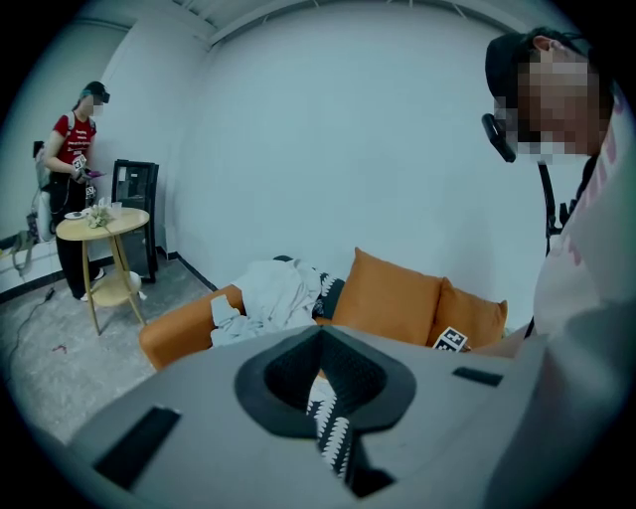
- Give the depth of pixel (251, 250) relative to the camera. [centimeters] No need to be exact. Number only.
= 80
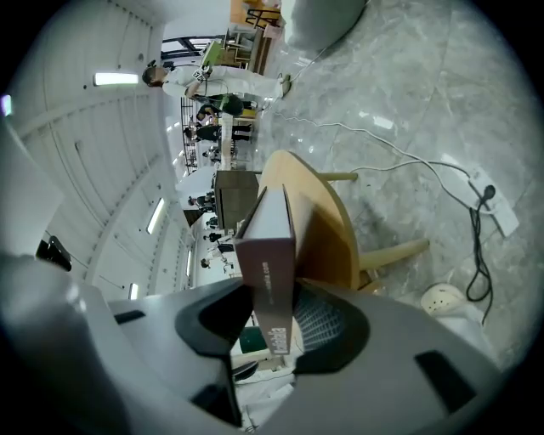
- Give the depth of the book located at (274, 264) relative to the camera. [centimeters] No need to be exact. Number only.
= 7
